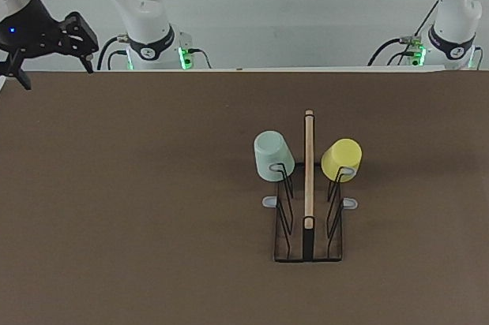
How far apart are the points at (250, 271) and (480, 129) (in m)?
0.63
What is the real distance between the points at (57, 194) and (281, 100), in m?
0.54
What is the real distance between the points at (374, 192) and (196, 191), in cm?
38.0
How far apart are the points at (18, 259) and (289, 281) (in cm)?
52.5
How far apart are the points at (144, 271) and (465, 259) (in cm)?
62.2
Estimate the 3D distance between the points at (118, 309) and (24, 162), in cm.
43.2
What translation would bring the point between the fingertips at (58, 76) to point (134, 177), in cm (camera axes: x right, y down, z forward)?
0.6, 16.2, 31.2
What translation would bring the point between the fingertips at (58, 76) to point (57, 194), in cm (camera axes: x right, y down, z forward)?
-14.7, 19.8, 28.3
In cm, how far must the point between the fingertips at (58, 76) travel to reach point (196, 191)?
38.0
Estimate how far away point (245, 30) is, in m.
1.90
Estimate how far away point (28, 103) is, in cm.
116.8
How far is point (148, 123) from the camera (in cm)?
114.1
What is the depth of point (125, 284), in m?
0.91
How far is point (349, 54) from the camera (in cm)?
203.3
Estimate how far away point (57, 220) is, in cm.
98.7
